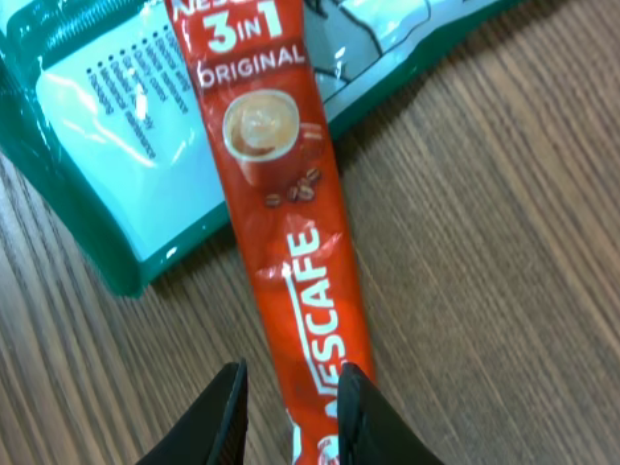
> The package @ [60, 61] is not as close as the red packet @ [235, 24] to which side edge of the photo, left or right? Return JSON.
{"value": "right"}
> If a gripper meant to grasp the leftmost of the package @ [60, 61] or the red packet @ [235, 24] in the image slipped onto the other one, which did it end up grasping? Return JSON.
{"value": "the red packet"}
